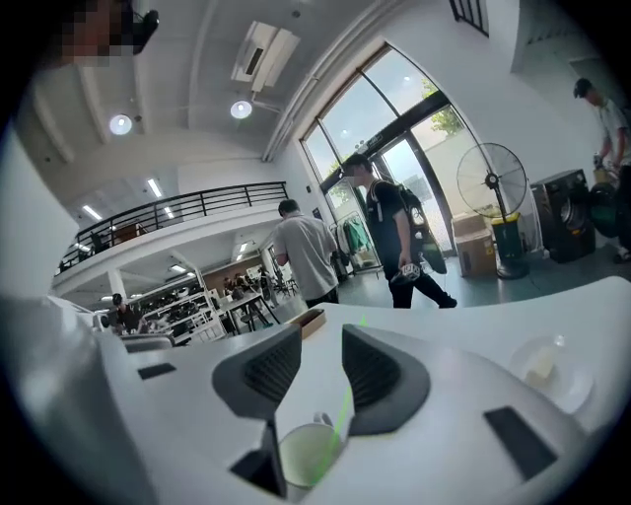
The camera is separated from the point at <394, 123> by 2.2 metres.
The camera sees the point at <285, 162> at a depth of 4.6 metres.
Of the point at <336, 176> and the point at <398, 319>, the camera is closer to the point at <398, 319>.
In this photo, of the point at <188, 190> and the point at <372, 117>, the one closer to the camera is the point at <372, 117>.
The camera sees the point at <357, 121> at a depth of 2.8 metres.
